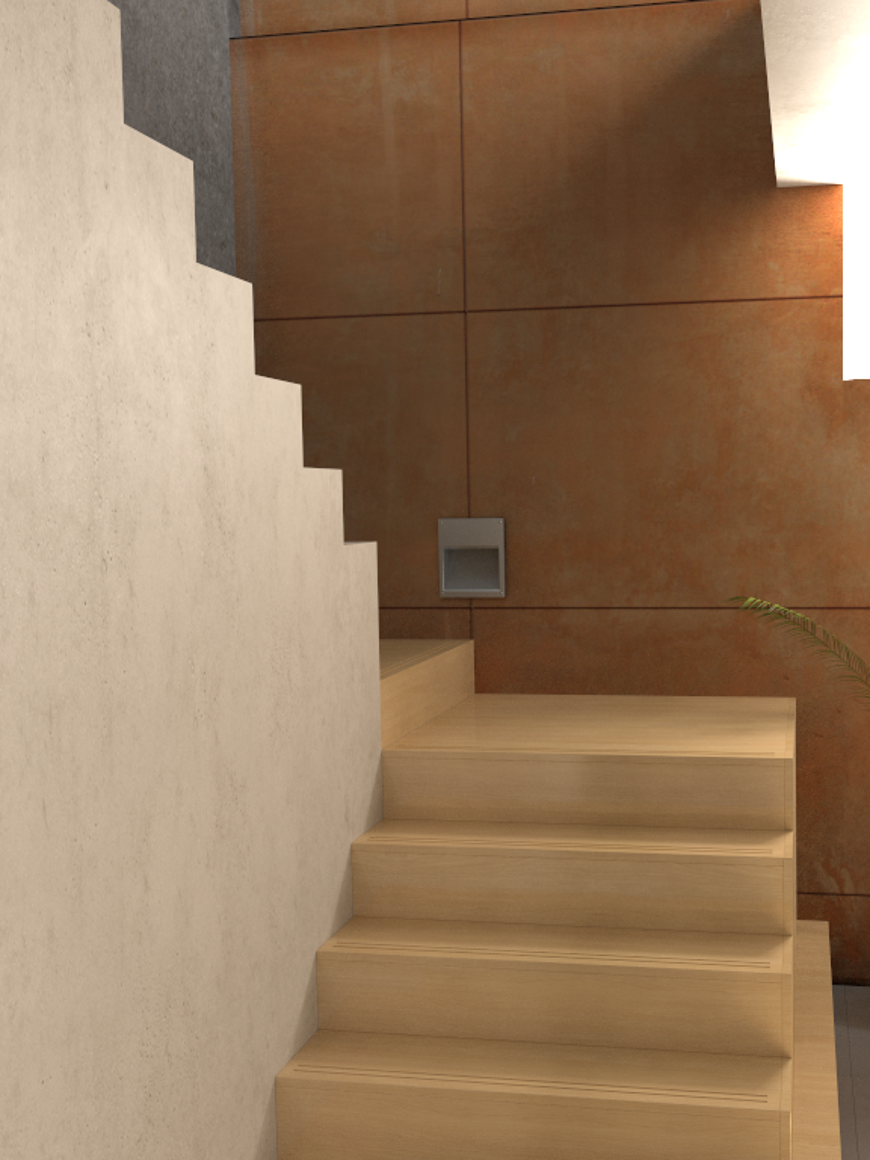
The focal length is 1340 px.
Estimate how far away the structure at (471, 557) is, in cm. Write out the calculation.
Edges: (471, 517), (471, 597)
Physical span ≈ 26.5 cm
Span in the image = 597 - 517 = 80 px
Distance from the camera = focal length · physical span / span in the image = 1340 · 26.5 / 80 = 443.9 cm
